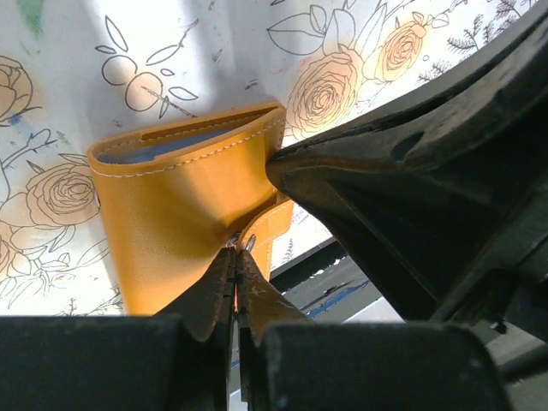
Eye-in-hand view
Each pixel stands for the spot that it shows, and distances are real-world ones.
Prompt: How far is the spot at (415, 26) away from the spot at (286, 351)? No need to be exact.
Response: 17 centimetres.

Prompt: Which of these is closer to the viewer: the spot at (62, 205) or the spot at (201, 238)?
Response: The spot at (62, 205).

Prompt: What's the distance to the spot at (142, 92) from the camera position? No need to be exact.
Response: 11 centimetres.

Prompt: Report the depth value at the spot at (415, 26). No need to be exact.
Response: 16 centimetres.

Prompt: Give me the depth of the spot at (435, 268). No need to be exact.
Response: 10 centimetres.

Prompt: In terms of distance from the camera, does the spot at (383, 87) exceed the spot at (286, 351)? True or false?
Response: True.

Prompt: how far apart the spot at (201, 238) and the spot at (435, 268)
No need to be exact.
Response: 8 centimetres.

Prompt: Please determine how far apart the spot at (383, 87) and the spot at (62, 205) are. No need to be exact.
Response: 14 centimetres.

